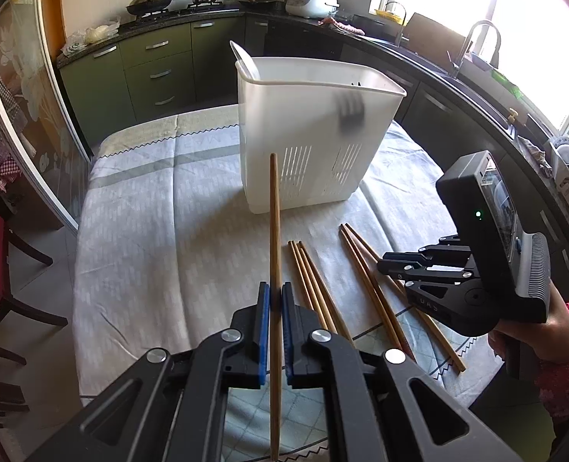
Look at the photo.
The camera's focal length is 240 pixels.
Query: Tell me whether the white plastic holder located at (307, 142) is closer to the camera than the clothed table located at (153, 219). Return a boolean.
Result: true
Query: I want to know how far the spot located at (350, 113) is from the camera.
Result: 17.0 centimetres
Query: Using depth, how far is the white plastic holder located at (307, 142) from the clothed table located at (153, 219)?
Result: 19.0 centimetres
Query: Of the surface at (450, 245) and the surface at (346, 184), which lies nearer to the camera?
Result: the surface at (450, 245)
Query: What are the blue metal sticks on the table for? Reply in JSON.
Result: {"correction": "The sticks on the table are brown and look wooden, not blue metal.", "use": "unclear"}
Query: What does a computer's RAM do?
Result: Temporarily stores data in use
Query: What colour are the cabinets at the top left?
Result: The cabinets are dark green.
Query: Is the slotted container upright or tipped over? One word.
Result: Upright
